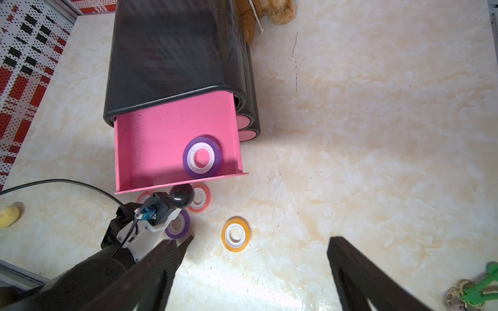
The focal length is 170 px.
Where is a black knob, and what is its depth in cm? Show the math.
Position in the image: (182, 193)
Endpoints: (169, 198), (194, 194)
Apparent size = √((194 − 169)² + (198 − 194)²) = 25 px
Physical size ≈ 3.0 cm
Depth = focal length × physical size ÷ apparent size = 170 × 3.0 ÷ 25 = 20.4 cm
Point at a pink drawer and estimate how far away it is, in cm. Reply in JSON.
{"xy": [154, 132], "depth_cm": 26.0}
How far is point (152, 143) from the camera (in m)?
0.258
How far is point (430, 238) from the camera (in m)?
0.274
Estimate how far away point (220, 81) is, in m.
0.202
